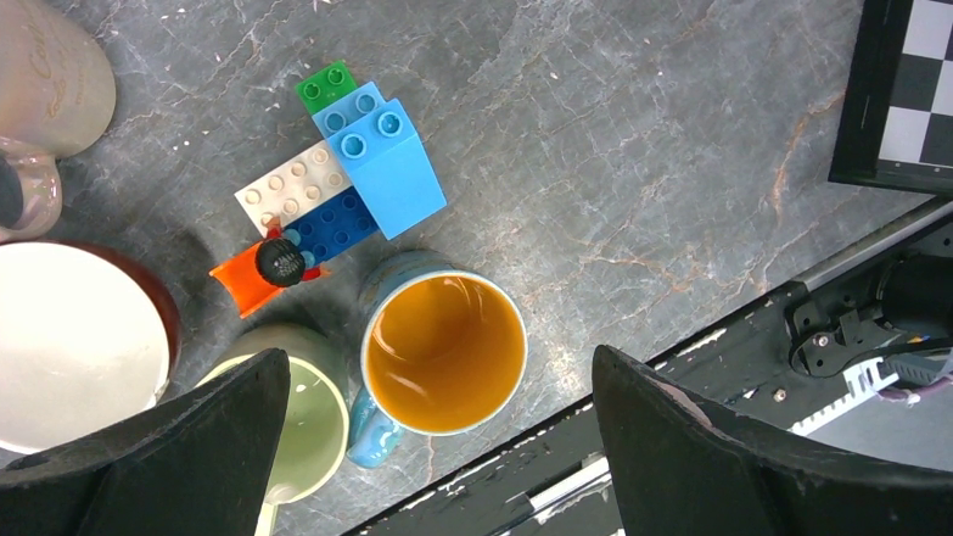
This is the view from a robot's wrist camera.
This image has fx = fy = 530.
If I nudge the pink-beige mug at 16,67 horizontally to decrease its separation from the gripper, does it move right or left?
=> right
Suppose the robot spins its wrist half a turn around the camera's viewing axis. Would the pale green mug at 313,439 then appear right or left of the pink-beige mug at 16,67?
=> left
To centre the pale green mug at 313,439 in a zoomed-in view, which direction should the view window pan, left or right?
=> left
